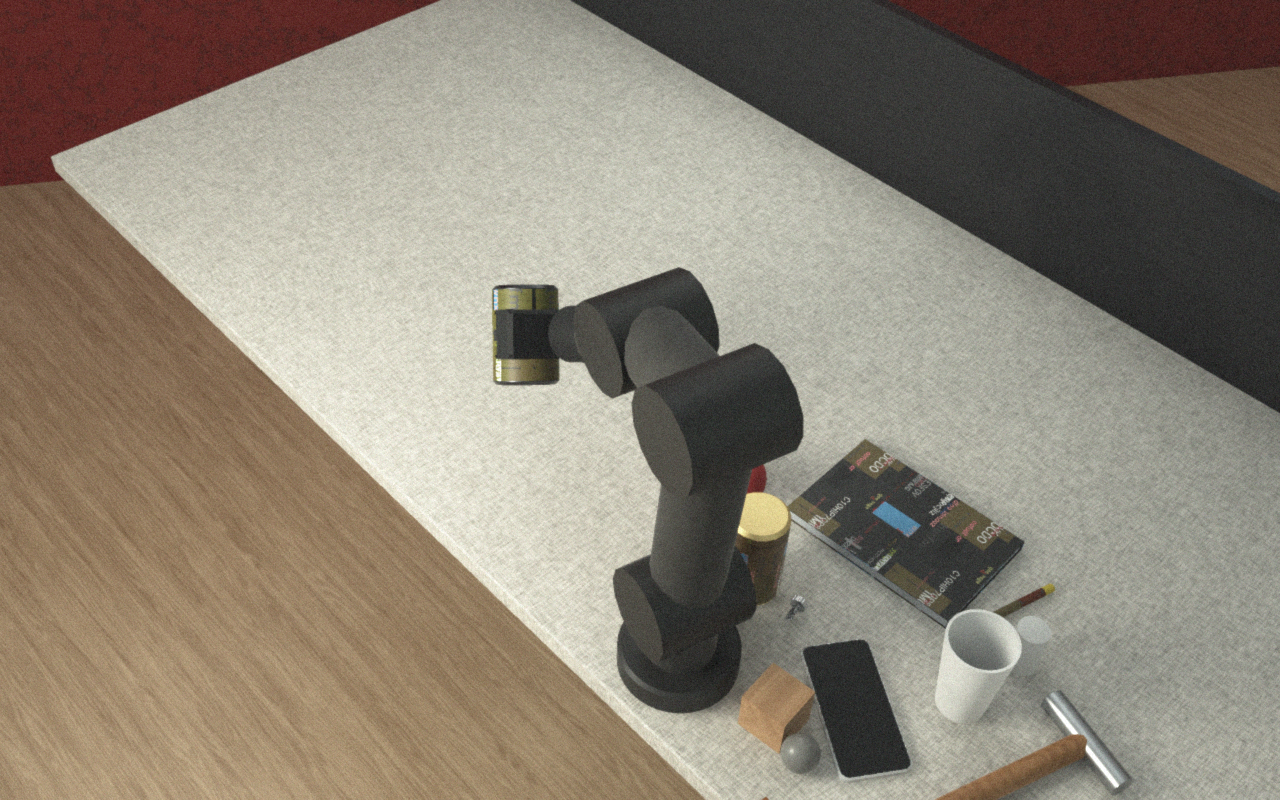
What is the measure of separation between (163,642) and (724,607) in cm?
155.4

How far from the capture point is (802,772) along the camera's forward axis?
4.213 ft

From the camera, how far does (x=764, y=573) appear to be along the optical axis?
1.399 m

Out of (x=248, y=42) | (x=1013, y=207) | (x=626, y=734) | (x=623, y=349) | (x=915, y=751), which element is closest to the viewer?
(x=623, y=349)

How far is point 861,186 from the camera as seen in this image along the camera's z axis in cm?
199.5

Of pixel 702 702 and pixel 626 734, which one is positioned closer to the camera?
pixel 702 702

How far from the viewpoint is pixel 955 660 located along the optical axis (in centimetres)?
127.5

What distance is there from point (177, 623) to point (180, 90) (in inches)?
59.14

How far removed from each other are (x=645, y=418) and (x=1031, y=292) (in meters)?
0.934

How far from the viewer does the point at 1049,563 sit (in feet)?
4.914

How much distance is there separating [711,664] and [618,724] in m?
1.066

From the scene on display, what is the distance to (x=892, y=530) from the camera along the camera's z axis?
4.940 ft

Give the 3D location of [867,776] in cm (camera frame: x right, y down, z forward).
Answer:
(22.5, 37.2, 129.5)

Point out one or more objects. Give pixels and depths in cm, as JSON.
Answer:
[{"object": "book", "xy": [905, 531], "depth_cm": 150.5}, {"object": "block", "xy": [775, 707], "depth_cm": 129.6}]

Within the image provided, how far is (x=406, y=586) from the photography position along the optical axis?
8.403 feet

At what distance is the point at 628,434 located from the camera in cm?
162.0

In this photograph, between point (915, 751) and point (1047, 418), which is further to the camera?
point (1047, 418)

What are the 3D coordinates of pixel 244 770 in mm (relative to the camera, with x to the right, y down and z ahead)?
(-686, 643, 2277)
